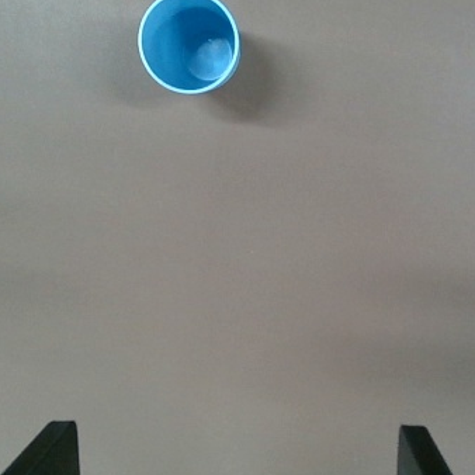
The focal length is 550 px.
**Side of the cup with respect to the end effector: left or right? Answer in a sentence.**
In the photo, the cup is found to the left of the gripper.

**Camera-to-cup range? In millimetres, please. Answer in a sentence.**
The estimated depth of the cup from the camera is 512 millimeters.

